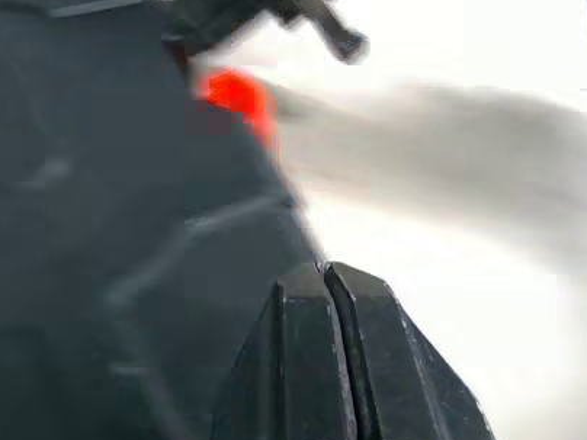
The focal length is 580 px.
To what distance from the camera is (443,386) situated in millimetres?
67

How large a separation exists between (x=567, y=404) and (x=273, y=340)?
0.177 metres

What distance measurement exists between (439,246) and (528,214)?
55mm

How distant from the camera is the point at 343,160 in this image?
0.256m

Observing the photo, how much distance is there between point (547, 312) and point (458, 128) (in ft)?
0.347

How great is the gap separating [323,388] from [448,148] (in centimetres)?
23.4

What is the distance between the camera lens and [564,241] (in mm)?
258

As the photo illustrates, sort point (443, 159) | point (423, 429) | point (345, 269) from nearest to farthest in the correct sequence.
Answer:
1. point (423, 429)
2. point (345, 269)
3. point (443, 159)

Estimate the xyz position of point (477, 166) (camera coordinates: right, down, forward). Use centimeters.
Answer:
(8.7, -2.5, 27.6)

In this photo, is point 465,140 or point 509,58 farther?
point 509,58

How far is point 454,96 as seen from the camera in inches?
12.20

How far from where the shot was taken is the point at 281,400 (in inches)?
2.43

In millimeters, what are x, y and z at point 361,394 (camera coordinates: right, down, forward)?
(8, 20, 64)

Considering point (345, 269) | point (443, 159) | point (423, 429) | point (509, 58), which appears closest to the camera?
point (423, 429)

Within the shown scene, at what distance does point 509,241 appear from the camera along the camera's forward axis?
0.250 m

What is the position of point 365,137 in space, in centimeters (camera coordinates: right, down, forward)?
(3.3, -3.8, 27.0)

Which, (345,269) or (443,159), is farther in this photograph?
(443,159)

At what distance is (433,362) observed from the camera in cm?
7.0

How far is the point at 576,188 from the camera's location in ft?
0.933

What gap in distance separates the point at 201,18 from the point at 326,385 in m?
0.194

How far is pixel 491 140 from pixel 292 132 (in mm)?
106

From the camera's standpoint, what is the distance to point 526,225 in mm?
259
